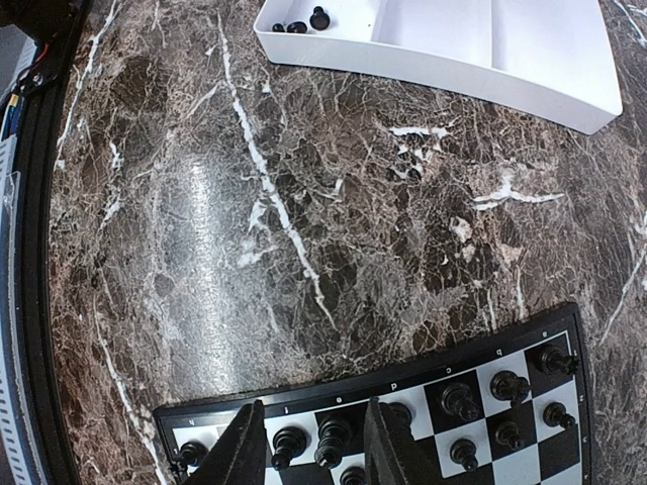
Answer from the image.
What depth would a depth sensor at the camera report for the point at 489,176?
Roughly 0.20 meters.

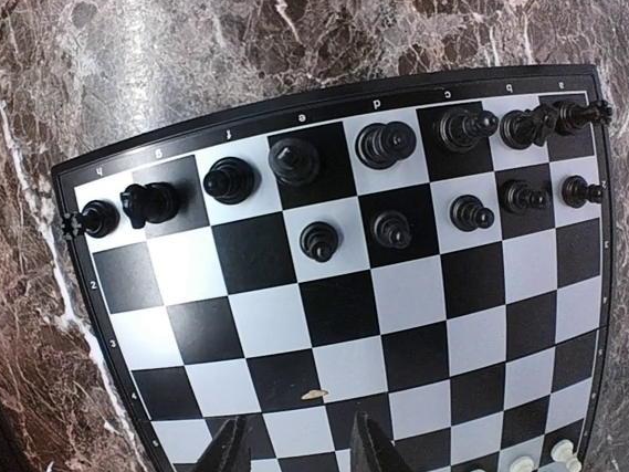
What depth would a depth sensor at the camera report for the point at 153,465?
Roughly 0.18 meters.

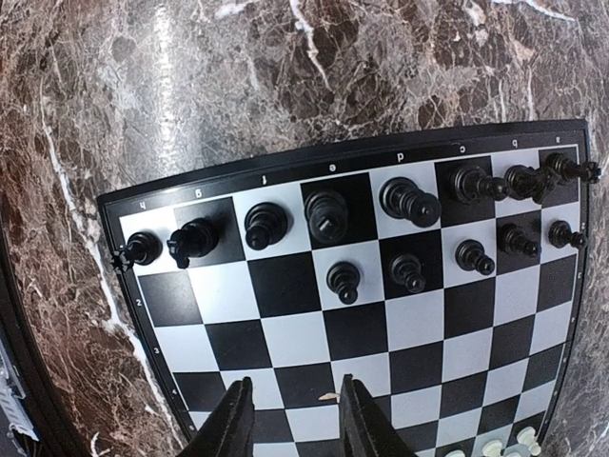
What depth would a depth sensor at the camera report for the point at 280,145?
Roughly 0.16 meters.

